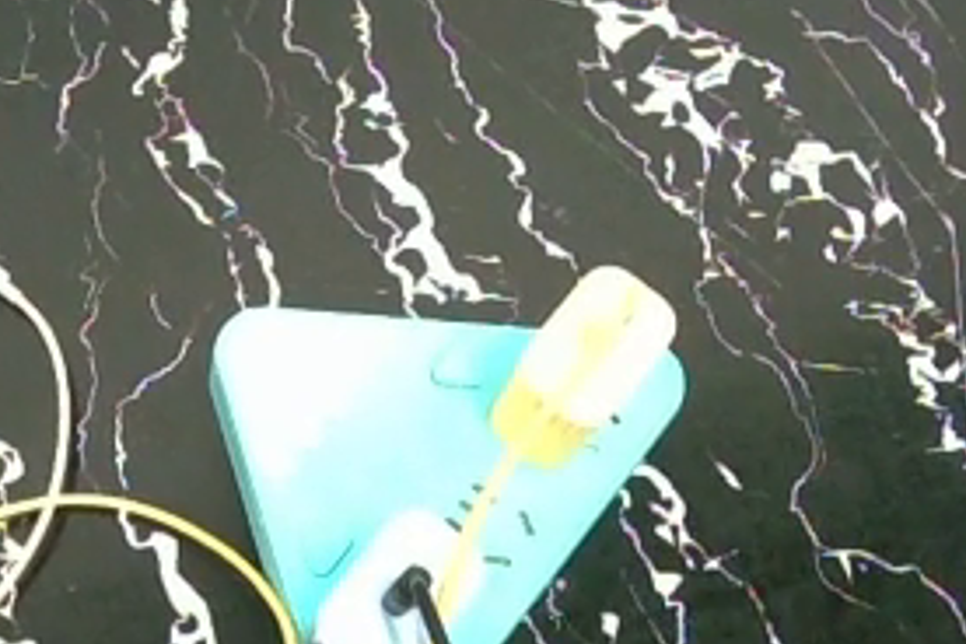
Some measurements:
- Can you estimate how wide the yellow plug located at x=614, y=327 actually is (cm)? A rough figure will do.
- roughly 3 centimetres
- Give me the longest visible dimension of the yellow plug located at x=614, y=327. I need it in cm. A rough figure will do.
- roughly 6 centimetres
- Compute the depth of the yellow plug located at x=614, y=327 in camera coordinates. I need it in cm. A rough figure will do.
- roughly 34 centimetres
